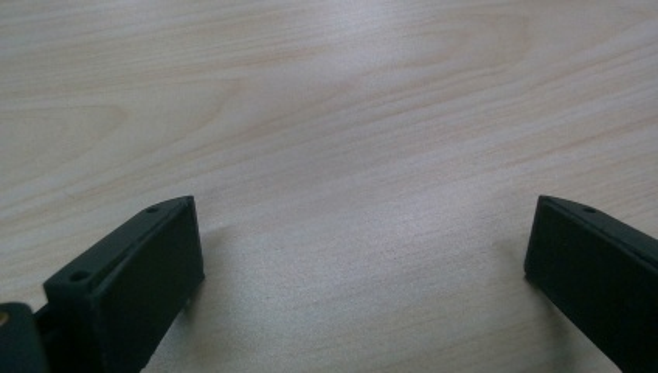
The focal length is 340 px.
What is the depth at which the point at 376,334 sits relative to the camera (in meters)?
0.090

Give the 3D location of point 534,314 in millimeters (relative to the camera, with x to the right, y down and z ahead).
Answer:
(57, 36, 92)

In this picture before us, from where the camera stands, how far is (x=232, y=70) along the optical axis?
132 millimetres

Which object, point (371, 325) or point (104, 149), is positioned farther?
point (104, 149)

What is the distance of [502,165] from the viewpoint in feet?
0.370

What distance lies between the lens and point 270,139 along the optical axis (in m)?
0.117

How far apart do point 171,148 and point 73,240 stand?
4.0 cm

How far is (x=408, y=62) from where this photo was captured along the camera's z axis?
13.3 centimetres

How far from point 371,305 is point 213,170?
6.6cm

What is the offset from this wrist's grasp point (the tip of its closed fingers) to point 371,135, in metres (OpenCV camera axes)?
(0.005, -0.024, 0.005)

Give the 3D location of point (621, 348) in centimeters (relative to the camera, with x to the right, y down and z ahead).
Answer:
(5.4, 3.0, 6.2)

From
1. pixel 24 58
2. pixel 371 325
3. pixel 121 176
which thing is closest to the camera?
pixel 371 325

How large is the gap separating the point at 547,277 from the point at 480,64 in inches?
3.51

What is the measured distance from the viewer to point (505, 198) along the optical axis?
0.107 meters

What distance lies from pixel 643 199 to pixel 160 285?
14.2cm

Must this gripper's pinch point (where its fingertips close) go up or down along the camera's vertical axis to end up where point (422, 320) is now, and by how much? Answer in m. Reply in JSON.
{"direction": "down", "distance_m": 0.030}

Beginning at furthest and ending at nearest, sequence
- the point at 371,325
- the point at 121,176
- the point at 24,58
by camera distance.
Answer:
the point at 24,58
the point at 121,176
the point at 371,325

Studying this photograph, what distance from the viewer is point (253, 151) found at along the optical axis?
0.377ft

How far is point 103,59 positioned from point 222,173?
0.250 feet

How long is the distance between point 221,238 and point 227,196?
0.045 ft

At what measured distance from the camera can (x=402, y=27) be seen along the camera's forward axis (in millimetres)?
143

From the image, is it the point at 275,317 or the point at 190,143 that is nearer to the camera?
the point at 275,317

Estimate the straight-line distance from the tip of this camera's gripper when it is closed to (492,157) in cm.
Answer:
4.8

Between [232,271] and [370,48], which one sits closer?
[232,271]

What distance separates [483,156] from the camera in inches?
4.50

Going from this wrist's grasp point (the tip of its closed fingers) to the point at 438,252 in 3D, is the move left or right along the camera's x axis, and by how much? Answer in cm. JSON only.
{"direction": "right", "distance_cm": 2.2}

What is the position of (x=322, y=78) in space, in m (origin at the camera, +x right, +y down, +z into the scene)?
(-0.002, -0.041, 0.130)
